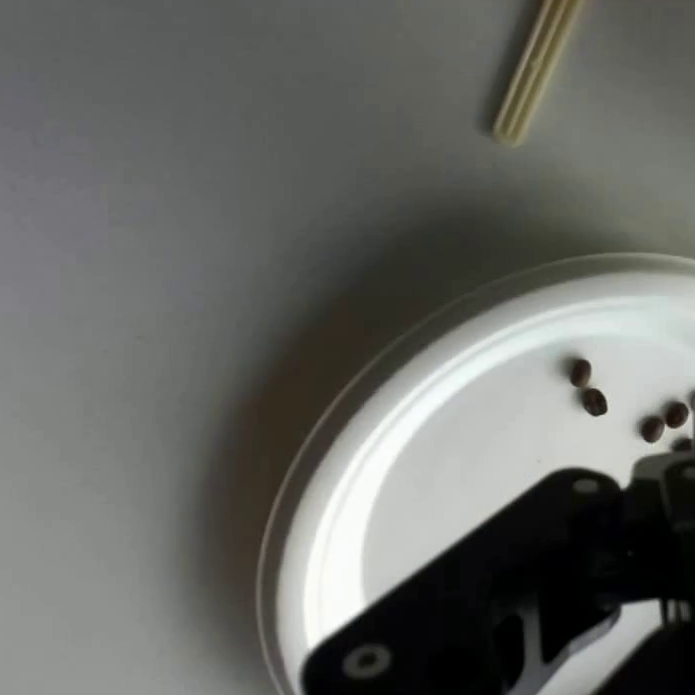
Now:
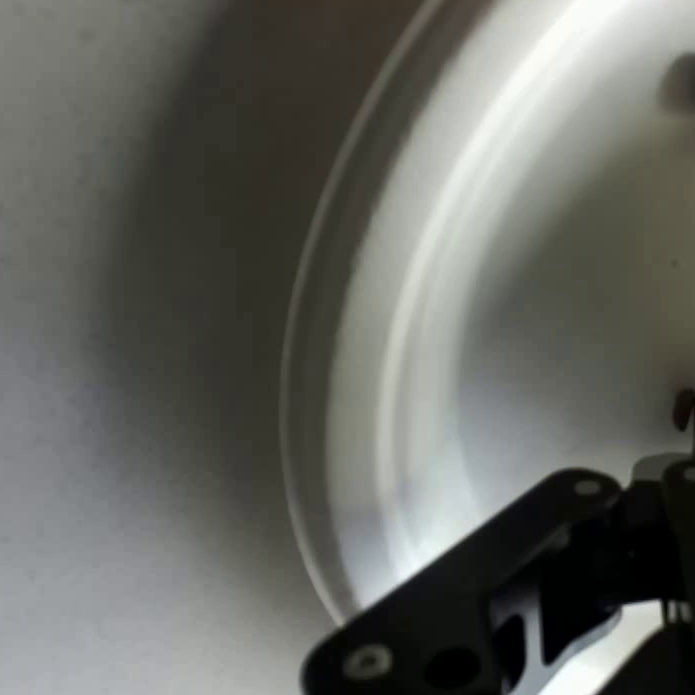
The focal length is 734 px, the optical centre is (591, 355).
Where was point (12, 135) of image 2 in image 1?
[52, 385]
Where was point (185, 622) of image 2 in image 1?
[56, 668]
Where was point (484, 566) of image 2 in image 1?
on the gripper
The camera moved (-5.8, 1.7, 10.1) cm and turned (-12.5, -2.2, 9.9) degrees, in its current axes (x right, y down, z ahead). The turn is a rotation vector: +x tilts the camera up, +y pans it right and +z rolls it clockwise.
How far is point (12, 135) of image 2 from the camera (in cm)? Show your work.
Same point in image 1: (52, 385)
Lens distortion: small
With the camera's turn undone = (52, 385) rotated by (12.5, 2.2, -9.9) degrees = (93, 314)
Parallax in y = 314 - 135 = 179 px
Pixels from centre = 314 - 355 = -41 px
Depth = (focal length · move down - pixels from centre · move ahead) / parallax = (734 · 1.7 - (-41) · 10.1) / 179 = (1247.8 - (-414.1)) / 179 = 1661.9 / 179 = 9.3 cm
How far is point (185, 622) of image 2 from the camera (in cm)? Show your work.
Same point in image 1: (56, 668)
Lens distortion: small
With the camera's turn undone = (56, 668) rotated by (12.5, 2.2, -9.9) degrees = (177, 562)
Parallax in y = 562 - 622 = -60 px
Pixels from centre = 562 - 355 = 207 px
Depth = (focal length · move down - pixels from centre · move ahead) / parallax = (734 · 1.7 - 207 · 10.1) / (-60) = (1247.8 - 2090.7) / (-60) = -842.9 / (-60) = 14.0 cm
